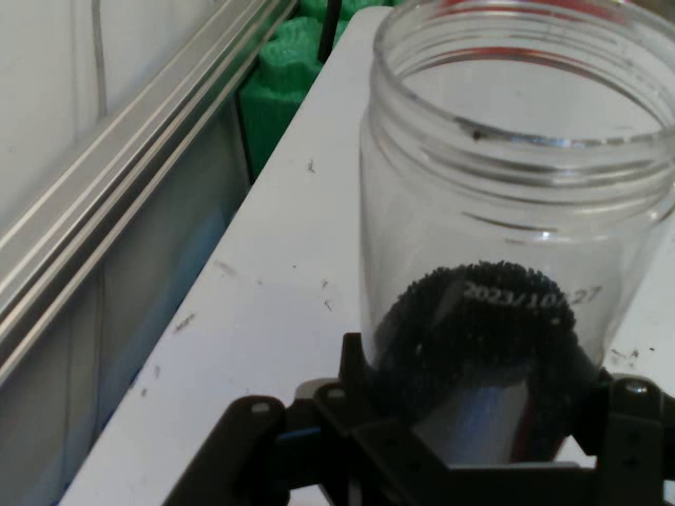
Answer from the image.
Q1. Give the 3D distance separating the spot at (114, 382) and the spot at (49, 370). [inches]
A1. 5.1 in.

Q2. the depth at the spot at (113, 448)? [inches]
A2. 14.7 in.

Q3. How far is the spot at (49, 370) from where the picture was taken? [inches]
A3. 25.5 in.

Q4. Could you check which is nearer to the camera, the spot at (77, 203) or the spot at (114, 382)?
A4. The spot at (77, 203).

Q5. Ranking the spot at (128, 128) and the spot at (174, 236) by distance from the camera, which comes out farther?
A5. The spot at (174, 236).

Q6. what is distance of the spot at (640, 359) to the camera
[inches]
A6. 15.7 in.

